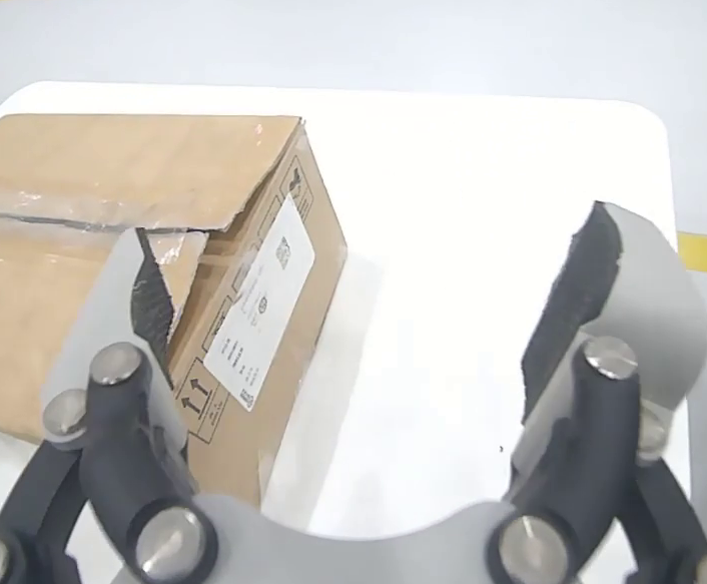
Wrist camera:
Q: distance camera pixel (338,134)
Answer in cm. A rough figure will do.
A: 56 centimetres
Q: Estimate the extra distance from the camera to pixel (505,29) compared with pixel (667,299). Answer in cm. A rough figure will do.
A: 158 centimetres
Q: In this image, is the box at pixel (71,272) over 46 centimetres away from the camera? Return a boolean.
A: false
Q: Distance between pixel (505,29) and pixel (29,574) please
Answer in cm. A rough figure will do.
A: 199 centimetres
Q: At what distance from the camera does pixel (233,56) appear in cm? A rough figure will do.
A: 190 centimetres
